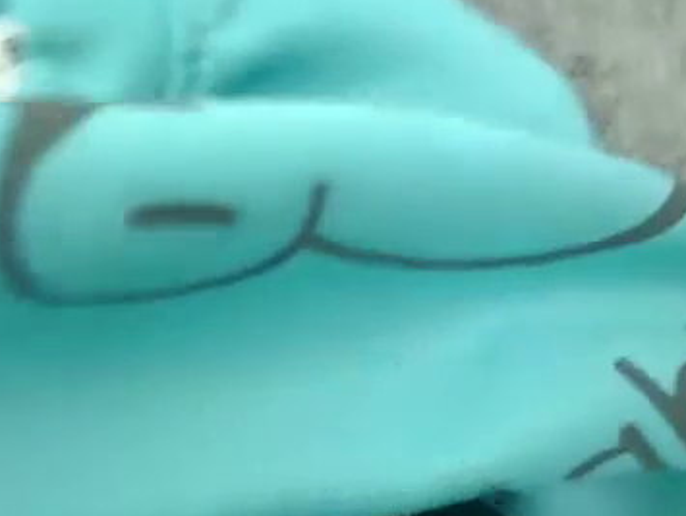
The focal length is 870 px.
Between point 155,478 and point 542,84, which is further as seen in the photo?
point 542,84

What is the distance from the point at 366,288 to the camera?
0.10m

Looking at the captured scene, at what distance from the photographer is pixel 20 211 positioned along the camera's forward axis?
87 mm

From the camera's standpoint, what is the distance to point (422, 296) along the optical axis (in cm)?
10.4

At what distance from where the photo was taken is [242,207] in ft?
0.30

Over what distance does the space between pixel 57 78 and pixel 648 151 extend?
0.281ft

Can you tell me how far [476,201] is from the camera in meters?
0.10

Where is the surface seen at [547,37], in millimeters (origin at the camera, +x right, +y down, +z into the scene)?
(31, -33, 133)

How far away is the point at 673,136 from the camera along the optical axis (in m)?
0.14

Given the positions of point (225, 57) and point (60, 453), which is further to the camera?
point (225, 57)

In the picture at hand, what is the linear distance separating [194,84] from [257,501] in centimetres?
5.4

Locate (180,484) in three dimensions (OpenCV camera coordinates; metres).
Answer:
(-0.018, 0.025, 0.097)

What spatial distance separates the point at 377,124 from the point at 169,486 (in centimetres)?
4.6

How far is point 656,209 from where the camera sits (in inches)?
4.30

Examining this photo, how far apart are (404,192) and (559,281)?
2.5cm

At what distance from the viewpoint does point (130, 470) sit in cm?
9.7

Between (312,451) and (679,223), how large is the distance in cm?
5.6

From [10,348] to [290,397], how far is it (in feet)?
0.10

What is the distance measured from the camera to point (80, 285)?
92 millimetres

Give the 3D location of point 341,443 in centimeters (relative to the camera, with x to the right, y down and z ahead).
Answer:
(0.0, 2.1, 10.0)

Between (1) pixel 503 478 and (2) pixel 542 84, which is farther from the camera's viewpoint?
(2) pixel 542 84
